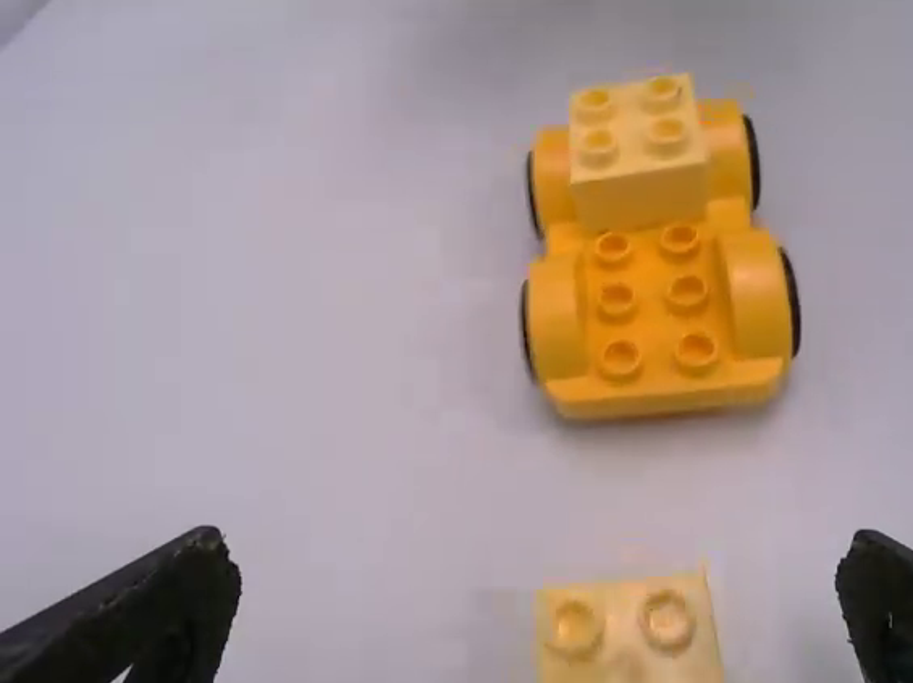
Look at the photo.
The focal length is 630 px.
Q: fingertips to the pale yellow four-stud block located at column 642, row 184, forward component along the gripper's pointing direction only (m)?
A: 0.079
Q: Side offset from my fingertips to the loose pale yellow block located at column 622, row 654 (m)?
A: 0.015 right
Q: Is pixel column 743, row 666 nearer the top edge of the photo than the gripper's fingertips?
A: no
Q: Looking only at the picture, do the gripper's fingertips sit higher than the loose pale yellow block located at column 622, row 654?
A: yes
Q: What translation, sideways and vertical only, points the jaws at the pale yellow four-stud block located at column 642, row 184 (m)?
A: 0.026 right; 0.040 up
